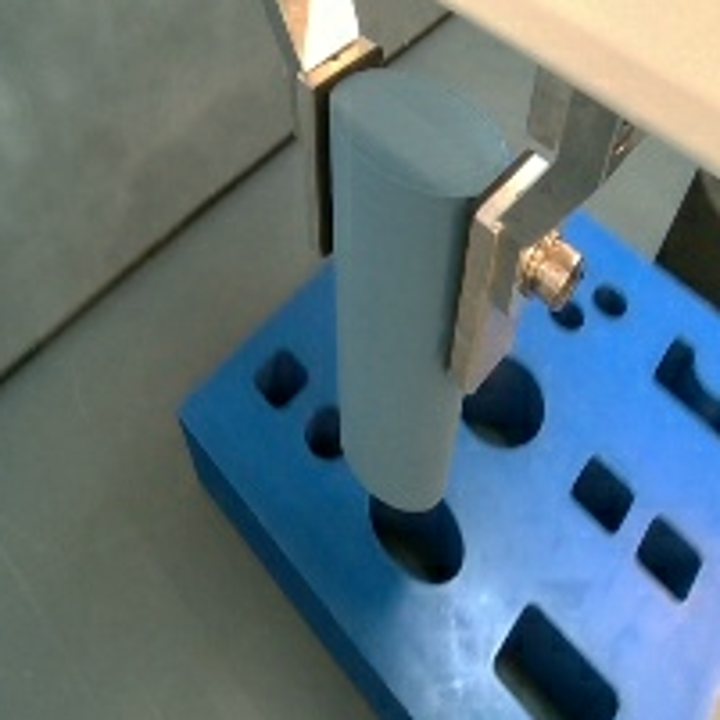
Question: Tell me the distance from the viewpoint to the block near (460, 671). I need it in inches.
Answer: Somewhere near 8.3in.

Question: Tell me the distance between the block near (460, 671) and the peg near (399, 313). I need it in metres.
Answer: Best guess: 0.127m.

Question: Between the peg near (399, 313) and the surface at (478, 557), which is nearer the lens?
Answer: Pretty sure it's the peg near (399, 313).

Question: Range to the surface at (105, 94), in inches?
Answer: Approximately 13.9in.

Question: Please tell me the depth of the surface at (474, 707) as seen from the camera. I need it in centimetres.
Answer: Roughly 20.5cm.

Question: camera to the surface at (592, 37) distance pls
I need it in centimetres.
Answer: Maybe 6.9cm.

